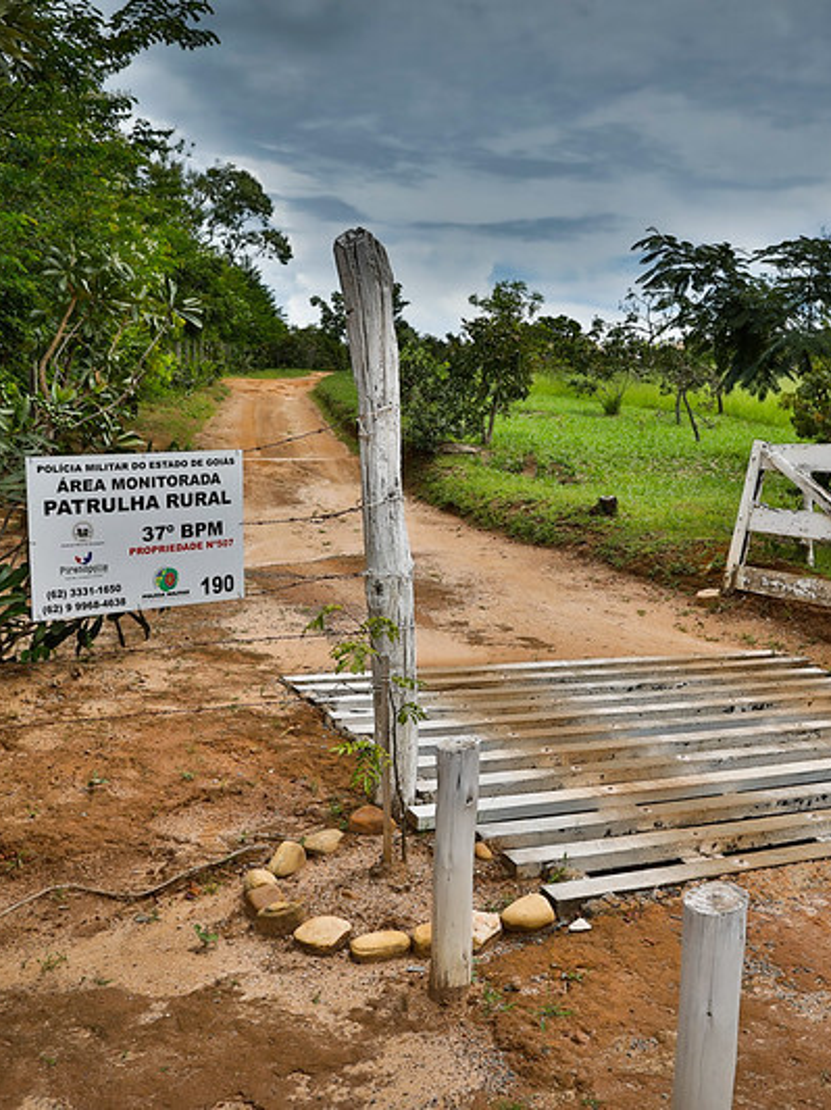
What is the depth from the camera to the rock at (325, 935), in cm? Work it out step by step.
Opposite edges: (292, 934), (350, 934)
True span across the view ≈ 20.2 cm
Span in the image = 350 - 292 = 58 px
Focal length ≈ 960 px
Depth = focal length × true span / span in the image = 960 × 20.2 / 58 = 334.3 cm
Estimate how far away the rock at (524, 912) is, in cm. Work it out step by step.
Opposite edges: (500, 912), (555, 912)
True span across the view ≈ 20.1 cm
Span in the image = 555 - 500 = 55 px
Depth = focal length × true span / span in the image = 960 × 20.1 / 55 = 350.8 cm
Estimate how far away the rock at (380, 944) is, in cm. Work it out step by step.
Opposite edges: (349, 950), (411, 939)
True span across the view ≈ 21.9 cm
Span in the image = √((411 - 349)² + (950 - 939)²) = 63 px
Depth = focal length × true span / span in the image = 960 × 21.9 / 63 = 333.7 cm
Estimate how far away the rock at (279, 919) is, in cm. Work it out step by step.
Opposite edges: (254, 918), (305, 918)
True span across the view ≈ 18.6 cm
Span in the image = 305 - 254 = 51 px
Depth = focal length × true span / span in the image = 960 × 18.6 / 51 = 350.1 cm
